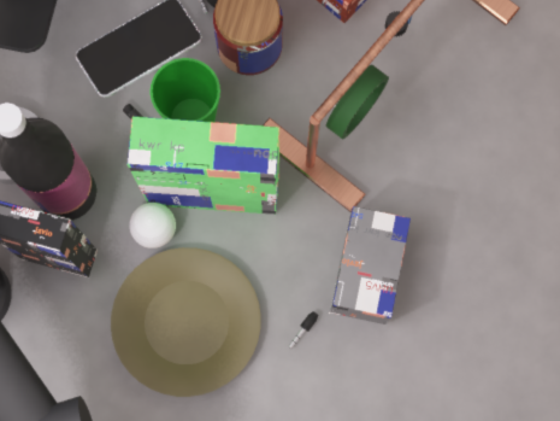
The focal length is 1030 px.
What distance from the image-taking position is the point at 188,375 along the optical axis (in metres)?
1.266

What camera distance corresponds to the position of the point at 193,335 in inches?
50.51

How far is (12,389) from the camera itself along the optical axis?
3.288 feet

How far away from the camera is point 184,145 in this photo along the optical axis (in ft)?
3.733

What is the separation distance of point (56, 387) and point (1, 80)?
1.328 feet

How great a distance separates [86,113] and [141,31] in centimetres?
13.1

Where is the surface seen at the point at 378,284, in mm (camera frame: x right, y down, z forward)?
(118, 88, 1229)

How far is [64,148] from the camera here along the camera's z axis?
114.1 centimetres

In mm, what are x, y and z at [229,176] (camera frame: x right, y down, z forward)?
(-56, -37, 1153)

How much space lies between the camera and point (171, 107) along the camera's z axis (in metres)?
1.339

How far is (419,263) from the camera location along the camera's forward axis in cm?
130.9

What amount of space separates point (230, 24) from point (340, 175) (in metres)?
0.234

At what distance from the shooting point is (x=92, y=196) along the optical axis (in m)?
1.304
